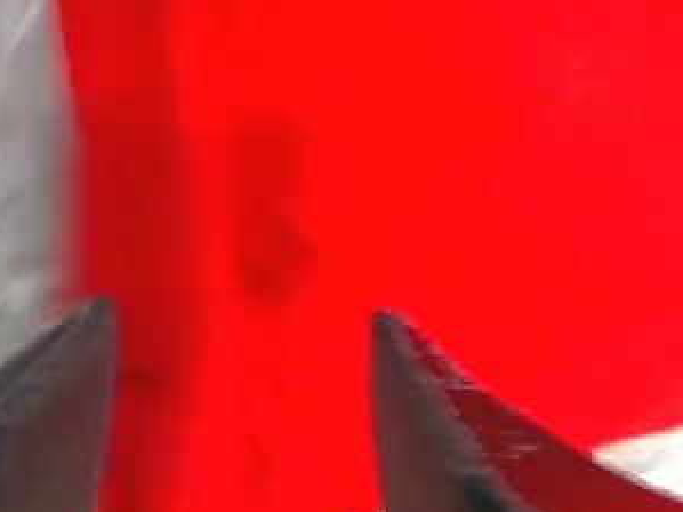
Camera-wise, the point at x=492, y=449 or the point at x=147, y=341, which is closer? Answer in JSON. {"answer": "point at x=492, y=449"}
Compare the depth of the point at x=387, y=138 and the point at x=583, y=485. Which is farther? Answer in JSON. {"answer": "point at x=387, y=138"}
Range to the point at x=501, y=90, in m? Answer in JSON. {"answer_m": 0.222}
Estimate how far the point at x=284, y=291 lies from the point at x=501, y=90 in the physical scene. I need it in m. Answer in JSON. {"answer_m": 0.073}
